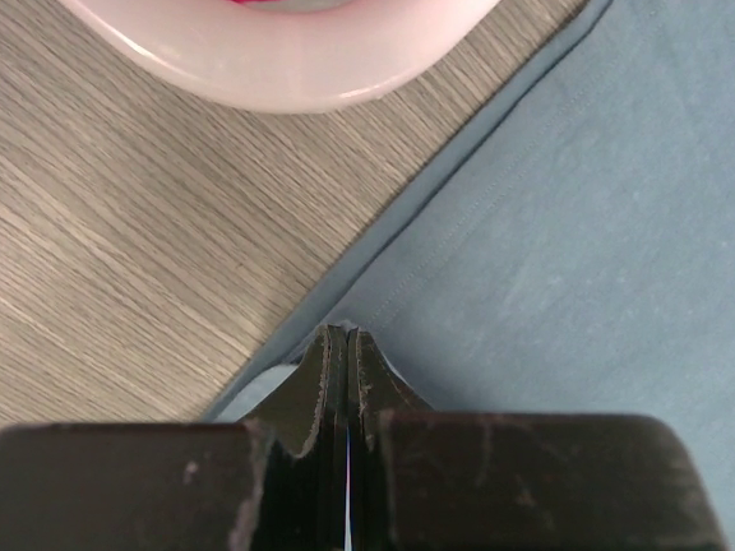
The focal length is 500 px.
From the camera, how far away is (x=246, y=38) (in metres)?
0.072

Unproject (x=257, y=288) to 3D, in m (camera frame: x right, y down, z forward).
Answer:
(-0.041, 0.005, 0.184)

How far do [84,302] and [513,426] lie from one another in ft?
0.572

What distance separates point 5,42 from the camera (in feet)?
0.491

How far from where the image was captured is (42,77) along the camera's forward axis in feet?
0.505

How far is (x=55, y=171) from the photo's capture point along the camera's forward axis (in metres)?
0.160

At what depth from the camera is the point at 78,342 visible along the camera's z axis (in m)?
0.173

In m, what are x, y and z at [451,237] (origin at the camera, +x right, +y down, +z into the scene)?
(0.033, -0.015, 0.197)

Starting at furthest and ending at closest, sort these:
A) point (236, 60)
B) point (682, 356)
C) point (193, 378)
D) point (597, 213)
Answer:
point (682, 356) > point (597, 213) > point (193, 378) > point (236, 60)

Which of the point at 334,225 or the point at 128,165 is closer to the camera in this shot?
the point at 128,165

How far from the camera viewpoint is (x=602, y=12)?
19.2 centimetres

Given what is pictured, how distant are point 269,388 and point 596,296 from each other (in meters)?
0.144

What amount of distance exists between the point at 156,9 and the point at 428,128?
130mm

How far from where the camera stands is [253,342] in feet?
0.618

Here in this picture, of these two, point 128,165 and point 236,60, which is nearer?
point 236,60

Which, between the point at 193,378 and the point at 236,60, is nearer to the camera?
the point at 236,60

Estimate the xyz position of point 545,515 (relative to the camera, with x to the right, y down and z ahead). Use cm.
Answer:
(1.1, 1.5, 3.1)

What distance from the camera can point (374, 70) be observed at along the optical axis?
7.6 cm

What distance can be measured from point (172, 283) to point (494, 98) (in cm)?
13.7

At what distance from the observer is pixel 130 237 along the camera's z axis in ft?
0.558

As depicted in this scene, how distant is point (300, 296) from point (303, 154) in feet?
0.170

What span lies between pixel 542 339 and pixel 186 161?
6.31 inches

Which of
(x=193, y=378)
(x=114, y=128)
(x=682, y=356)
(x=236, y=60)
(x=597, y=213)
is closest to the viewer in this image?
(x=236, y=60)
